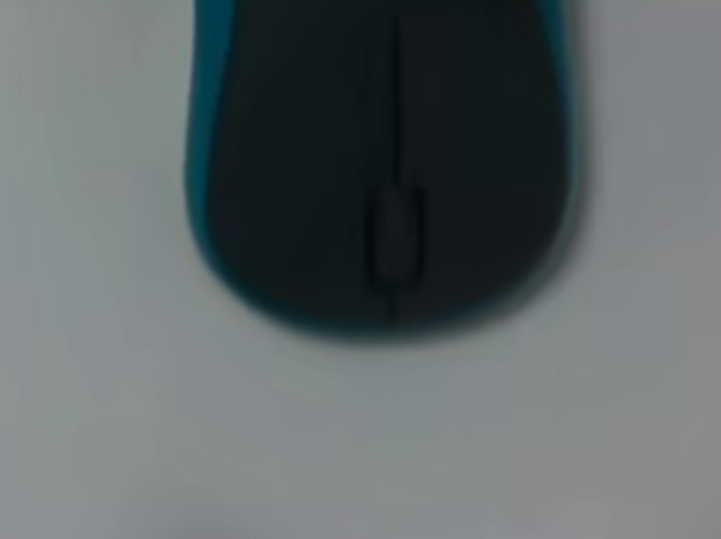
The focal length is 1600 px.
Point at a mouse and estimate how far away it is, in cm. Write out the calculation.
Pixel: (378, 1)
Edge pixels: (195, 13), (572, 4)
Apparent size = sqrt((572 - 195)^2 + (13 - 4)^2) = 377 px
Real size ≈ 5.5 cm
Depth = focal length * real size / apparent size = 1600 * 5.5 / 377 = 23.3 cm
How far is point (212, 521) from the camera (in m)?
0.266
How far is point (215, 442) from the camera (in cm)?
26.5
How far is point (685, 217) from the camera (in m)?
0.267
